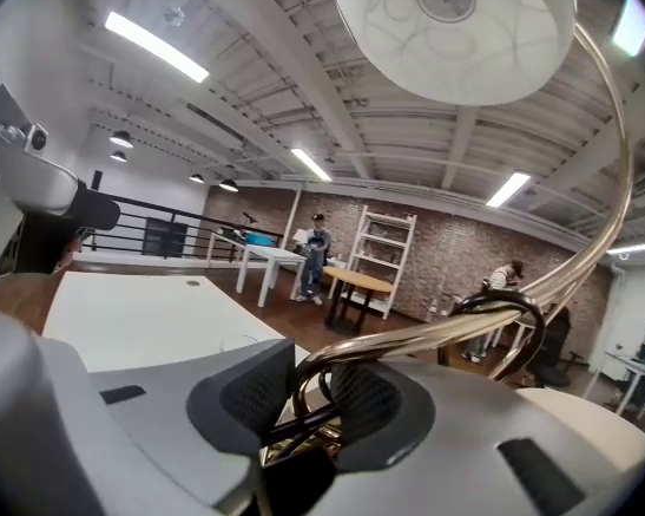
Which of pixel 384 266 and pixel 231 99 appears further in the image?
pixel 384 266

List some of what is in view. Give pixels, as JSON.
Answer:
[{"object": "shade", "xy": [449, 11]}, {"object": "stem", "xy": [408, 343]}]

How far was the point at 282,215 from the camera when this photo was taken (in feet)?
17.701

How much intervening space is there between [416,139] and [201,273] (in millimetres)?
4369

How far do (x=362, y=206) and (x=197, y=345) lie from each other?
14.488 feet

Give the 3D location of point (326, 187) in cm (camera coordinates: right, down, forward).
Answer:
(10.8, -197.6, 474.2)

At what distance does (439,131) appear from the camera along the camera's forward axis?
6.383 feet

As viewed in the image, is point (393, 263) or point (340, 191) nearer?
point (393, 263)

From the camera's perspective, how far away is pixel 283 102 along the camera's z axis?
213.3 centimetres

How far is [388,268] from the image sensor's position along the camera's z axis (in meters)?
3.969

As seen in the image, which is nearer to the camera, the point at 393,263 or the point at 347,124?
the point at 347,124

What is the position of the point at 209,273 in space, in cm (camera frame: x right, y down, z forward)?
(-212.5, 31.5, 300.7)

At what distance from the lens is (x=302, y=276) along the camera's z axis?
3283 mm

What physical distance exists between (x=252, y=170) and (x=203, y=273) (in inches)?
152.41

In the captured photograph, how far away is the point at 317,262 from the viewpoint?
10.195 ft

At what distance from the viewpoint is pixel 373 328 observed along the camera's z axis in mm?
2779

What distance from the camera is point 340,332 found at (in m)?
2.398

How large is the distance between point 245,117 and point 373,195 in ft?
10.835
